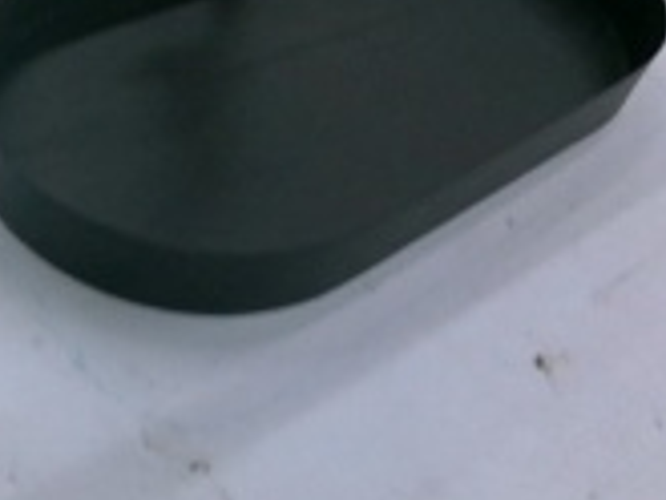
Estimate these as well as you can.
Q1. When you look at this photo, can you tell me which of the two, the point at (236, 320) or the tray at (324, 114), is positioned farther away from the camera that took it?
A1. The tray at (324, 114)

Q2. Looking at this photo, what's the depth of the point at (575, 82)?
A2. ~38.0 centimeters

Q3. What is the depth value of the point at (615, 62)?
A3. ~39.5 centimeters

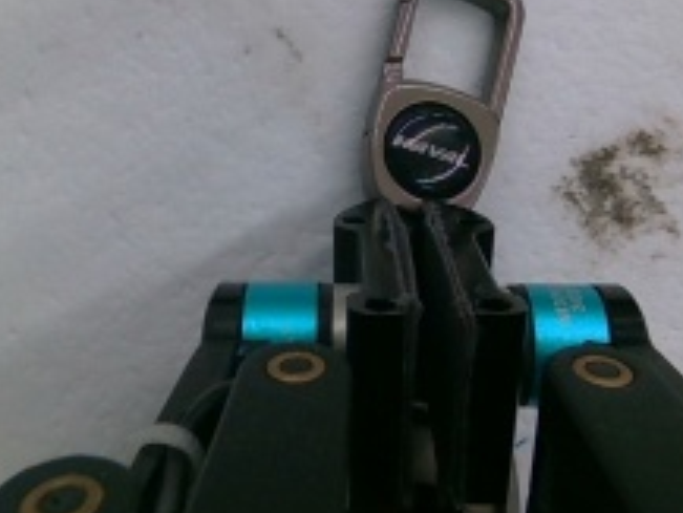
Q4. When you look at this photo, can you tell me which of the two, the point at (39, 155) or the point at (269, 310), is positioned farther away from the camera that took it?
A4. The point at (39, 155)

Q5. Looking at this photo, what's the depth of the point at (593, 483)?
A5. ~6.2 centimeters

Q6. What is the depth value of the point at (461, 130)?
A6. ~9.2 centimeters

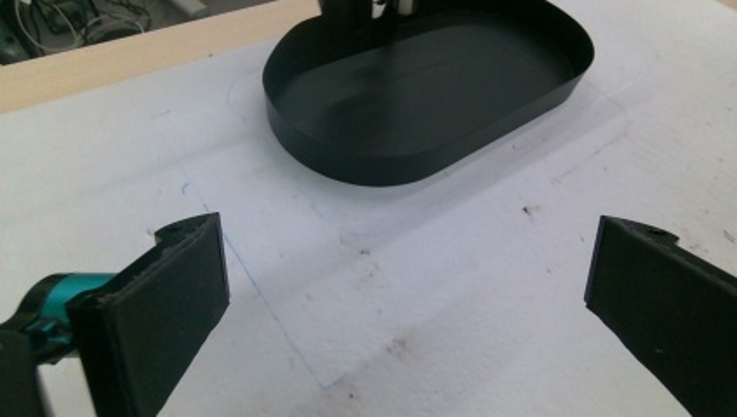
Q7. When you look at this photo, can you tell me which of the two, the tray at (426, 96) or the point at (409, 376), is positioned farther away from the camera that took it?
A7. The tray at (426, 96)

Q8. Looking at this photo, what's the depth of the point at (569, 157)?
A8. ~29.1 centimeters

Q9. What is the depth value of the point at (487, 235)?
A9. ~23.5 centimeters

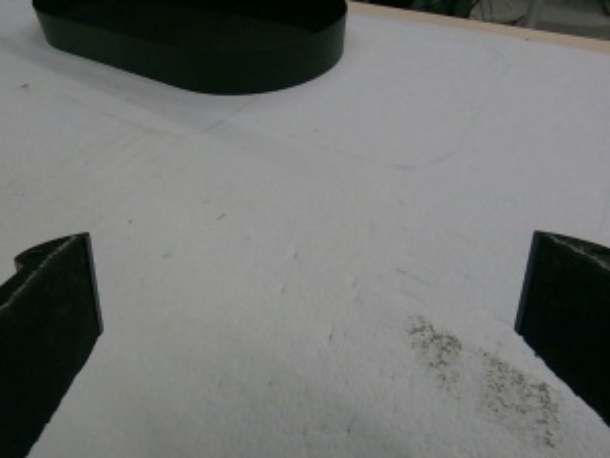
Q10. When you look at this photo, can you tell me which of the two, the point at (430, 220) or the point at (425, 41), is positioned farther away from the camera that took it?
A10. The point at (425, 41)

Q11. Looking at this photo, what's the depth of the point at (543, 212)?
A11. ~21.6 centimeters

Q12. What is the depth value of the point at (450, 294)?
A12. ~18.0 centimeters

